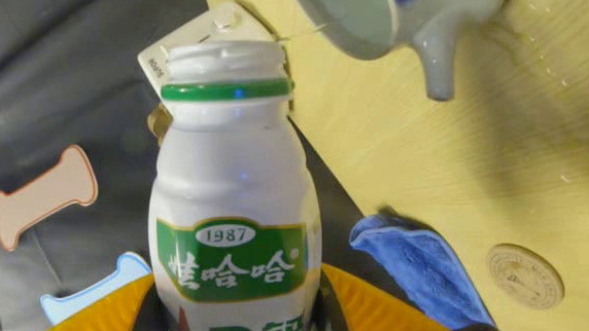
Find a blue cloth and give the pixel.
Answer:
(420, 265)

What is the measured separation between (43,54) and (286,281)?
0.744 meters

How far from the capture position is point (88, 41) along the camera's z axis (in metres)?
0.550

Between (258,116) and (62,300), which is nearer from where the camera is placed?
(258,116)

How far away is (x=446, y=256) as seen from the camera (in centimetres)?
35.6

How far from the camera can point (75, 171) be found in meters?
0.550

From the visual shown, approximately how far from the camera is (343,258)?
536 mm

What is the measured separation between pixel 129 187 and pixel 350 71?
444mm

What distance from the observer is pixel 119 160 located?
555 millimetres

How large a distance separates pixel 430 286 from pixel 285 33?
42.7cm

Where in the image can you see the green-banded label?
(234, 237)

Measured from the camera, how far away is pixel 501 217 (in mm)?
236

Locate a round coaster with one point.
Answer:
(525, 276)

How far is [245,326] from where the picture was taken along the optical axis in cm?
9.8

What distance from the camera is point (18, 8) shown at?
41.8cm

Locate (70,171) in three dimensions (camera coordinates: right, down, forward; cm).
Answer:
(-43.6, 2.4, 55.0)

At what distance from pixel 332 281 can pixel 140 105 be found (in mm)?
588

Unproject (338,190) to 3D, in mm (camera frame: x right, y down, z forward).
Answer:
(75, 50, 567)

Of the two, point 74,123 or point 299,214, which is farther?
point 74,123

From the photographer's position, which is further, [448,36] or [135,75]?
[135,75]
